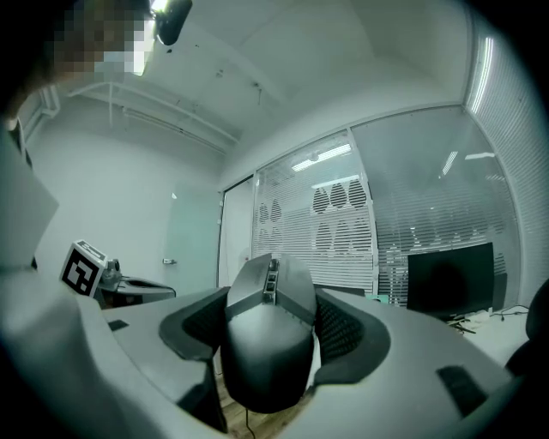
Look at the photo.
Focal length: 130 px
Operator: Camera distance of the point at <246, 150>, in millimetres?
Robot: Approximately 2019 millimetres
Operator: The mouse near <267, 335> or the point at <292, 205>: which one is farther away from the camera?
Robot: The point at <292, 205>
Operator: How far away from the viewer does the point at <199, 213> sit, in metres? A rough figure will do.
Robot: Approximately 1.91 metres
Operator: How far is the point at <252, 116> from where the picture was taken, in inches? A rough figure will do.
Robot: Approximately 74 inches
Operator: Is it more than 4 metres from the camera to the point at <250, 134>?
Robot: No
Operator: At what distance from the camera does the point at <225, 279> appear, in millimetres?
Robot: Approximately 1859 millimetres
